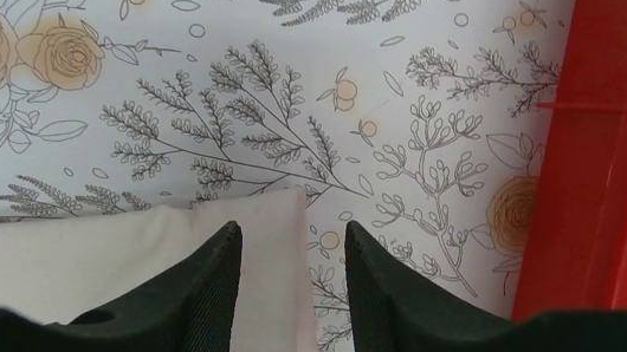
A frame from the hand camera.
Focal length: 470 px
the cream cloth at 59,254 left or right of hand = left
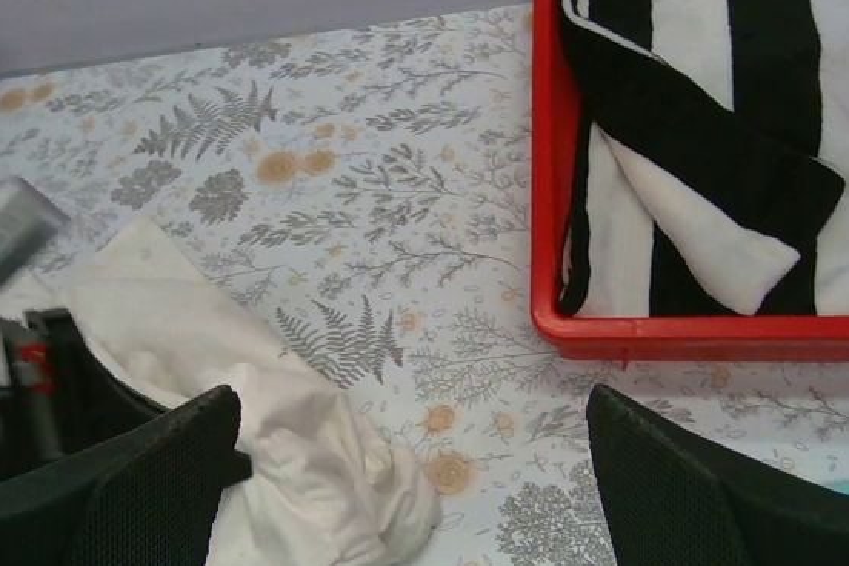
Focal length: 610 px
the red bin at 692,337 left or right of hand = right
